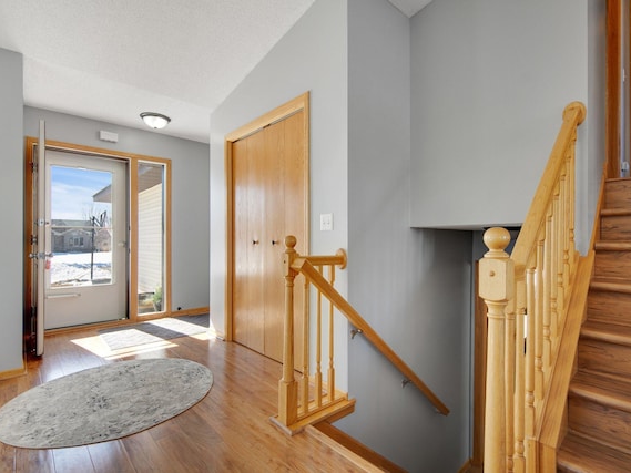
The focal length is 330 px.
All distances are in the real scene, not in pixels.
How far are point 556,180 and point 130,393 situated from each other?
108 inches

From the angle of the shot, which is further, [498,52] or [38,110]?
[38,110]

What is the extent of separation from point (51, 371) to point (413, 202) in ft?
10.5

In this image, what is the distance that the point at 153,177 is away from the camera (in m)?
4.50

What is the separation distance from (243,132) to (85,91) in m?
1.67

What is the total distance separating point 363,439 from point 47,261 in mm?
3023

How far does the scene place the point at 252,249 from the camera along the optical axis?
3090 millimetres

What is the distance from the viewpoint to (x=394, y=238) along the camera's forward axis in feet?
8.25

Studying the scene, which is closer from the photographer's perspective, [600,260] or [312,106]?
[600,260]

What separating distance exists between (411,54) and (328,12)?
81cm

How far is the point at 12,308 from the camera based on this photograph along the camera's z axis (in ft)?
8.48

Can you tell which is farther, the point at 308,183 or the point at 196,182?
the point at 196,182

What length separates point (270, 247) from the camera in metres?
2.87

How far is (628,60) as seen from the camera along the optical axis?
2.77 meters

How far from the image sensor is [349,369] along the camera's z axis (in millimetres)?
2144

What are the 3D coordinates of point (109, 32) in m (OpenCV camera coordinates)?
(-1.58, -1.56, 2.52)

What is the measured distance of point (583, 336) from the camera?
1.54m

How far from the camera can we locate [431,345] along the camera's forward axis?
290 cm

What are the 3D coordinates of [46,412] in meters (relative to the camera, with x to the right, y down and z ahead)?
(-1.64, 1.08, 2.00)

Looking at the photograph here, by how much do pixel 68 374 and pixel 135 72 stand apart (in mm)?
2610

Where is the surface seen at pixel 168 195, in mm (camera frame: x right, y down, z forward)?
(-2032, -564, 4529)

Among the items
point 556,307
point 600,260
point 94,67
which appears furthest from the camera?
point 94,67

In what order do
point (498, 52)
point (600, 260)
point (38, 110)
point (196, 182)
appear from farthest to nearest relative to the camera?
point (196, 182)
point (38, 110)
point (498, 52)
point (600, 260)
